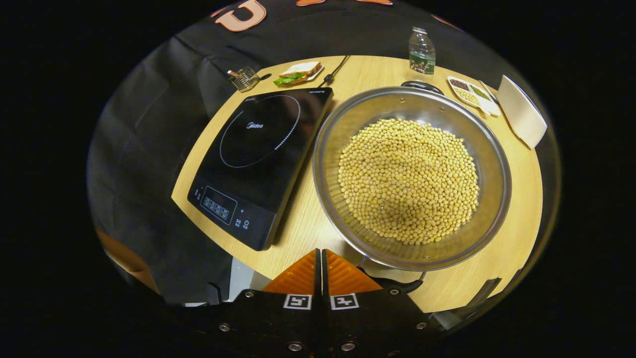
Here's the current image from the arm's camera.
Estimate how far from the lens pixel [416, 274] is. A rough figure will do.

154 mm

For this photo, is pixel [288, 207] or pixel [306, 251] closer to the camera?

pixel [306, 251]

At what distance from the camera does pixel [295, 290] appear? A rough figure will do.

73 mm

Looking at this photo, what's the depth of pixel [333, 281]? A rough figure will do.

83 mm

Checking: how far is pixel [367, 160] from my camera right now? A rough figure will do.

215 mm

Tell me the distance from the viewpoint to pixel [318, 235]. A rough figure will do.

214 mm

